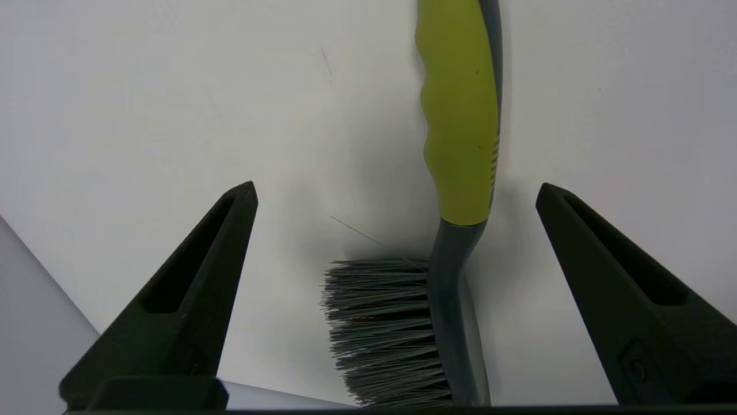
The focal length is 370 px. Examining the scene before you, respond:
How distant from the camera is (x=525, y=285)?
7.65 inches

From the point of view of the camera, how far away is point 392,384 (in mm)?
199

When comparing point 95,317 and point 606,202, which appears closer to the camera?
point 606,202

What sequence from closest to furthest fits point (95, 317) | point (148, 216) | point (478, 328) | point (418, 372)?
point (418, 372) → point (478, 328) → point (148, 216) → point (95, 317)

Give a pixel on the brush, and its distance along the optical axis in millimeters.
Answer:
(458, 144), 134 millimeters

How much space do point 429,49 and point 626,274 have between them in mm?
89

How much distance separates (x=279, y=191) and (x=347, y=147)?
54 mm

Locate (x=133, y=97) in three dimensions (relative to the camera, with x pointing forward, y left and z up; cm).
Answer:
(20.6, 13.5, 6.5)

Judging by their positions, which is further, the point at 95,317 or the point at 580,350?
the point at 95,317

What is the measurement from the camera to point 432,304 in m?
0.17

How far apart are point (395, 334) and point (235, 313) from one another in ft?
0.54

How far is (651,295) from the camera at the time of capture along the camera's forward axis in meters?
0.08

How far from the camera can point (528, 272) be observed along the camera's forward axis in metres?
0.19

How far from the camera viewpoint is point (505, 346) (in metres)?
0.22

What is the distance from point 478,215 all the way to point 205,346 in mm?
108

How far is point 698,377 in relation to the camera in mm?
60

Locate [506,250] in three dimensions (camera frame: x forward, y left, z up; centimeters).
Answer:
(18.6, -6.7, -1.9)

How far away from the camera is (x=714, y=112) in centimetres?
12.9
